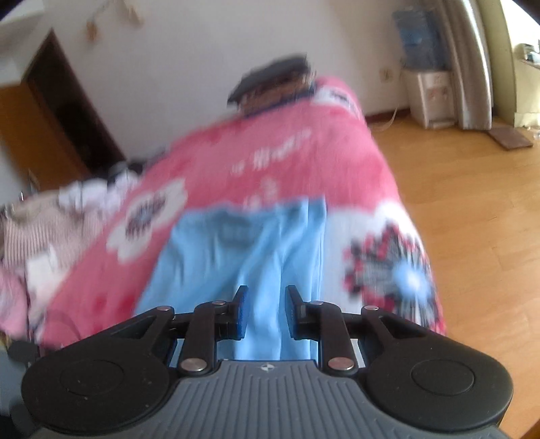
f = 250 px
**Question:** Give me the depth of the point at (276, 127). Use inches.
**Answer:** 22.2 in

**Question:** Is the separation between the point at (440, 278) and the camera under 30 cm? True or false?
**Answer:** False

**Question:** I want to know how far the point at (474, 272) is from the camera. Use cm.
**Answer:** 59.5 cm

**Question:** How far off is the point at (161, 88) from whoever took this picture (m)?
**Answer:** 1.558 m

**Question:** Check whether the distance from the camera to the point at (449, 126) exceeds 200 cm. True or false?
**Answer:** False

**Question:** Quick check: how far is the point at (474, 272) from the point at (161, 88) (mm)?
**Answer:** 2123 mm

